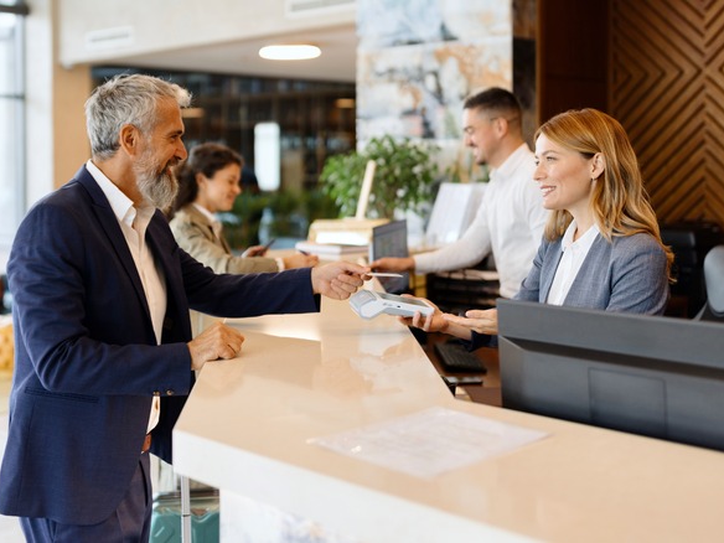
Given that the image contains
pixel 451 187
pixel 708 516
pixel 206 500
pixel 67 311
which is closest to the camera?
pixel 708 516

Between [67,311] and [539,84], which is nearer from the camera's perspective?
[67,311]

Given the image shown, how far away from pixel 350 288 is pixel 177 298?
589 millimetres

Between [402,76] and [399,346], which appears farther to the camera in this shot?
[402,76]

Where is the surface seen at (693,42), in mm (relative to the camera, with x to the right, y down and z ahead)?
(2326, -1605, 7021)

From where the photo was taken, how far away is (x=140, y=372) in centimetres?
243

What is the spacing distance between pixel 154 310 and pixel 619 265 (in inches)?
50.5

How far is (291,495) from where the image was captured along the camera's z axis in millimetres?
1651

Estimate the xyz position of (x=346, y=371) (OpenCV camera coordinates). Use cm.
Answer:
(-4, 25, 244)

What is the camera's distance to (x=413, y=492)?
5.07ft

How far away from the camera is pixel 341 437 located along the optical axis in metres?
1.83

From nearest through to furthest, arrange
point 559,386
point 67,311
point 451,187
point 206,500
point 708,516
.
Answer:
1. point 708,516
2. point 559,386
3. point 67,311
4. point 206,500
5. point 451,187

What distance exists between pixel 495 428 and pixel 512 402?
0.22 m

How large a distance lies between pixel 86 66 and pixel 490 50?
8020mm

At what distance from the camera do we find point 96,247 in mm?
2505

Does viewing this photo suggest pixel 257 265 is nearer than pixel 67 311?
No

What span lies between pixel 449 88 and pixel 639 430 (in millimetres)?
5756

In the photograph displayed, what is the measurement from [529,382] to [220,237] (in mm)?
3208

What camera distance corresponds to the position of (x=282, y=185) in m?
15.9

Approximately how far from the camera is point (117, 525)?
2.68 m

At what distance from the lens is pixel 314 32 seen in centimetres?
1015

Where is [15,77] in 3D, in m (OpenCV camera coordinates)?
(-4.75, -2.66, 13.48)

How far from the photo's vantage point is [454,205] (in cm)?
661
